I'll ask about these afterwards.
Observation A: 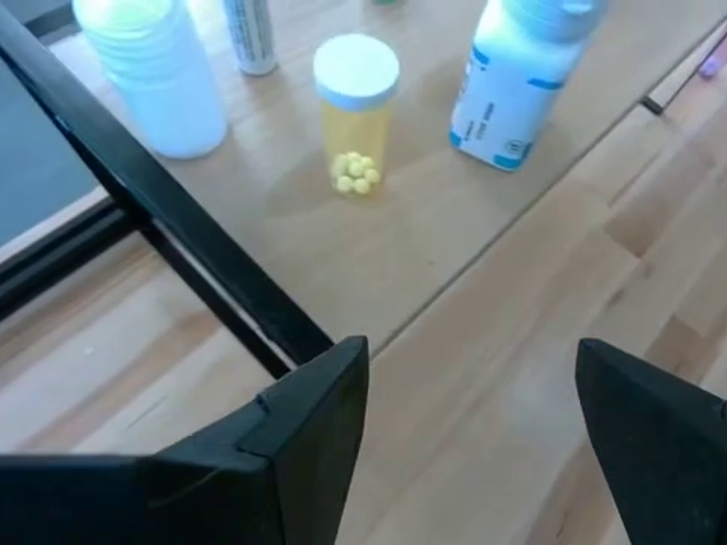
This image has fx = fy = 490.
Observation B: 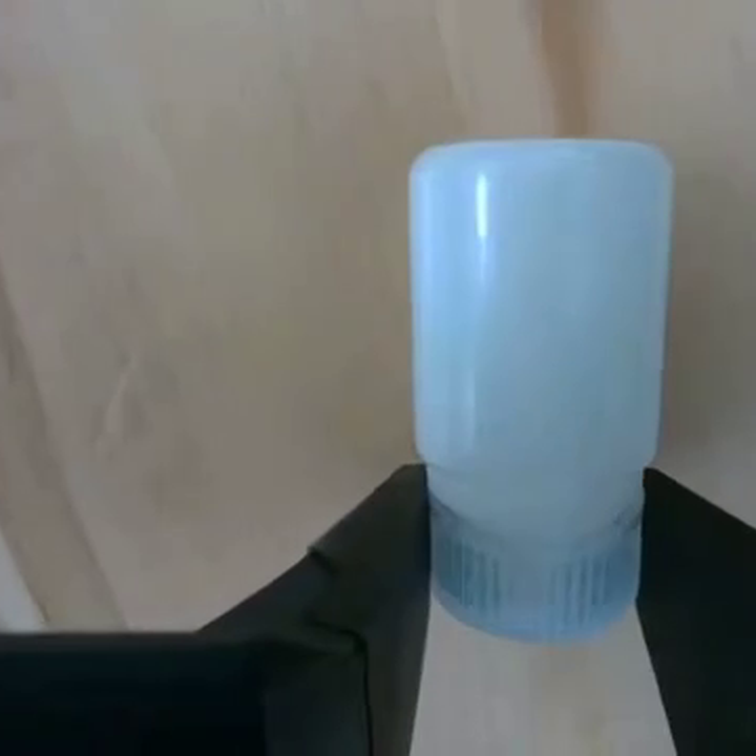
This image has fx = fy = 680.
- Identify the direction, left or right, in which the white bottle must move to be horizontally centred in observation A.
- left
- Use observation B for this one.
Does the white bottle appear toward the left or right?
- right
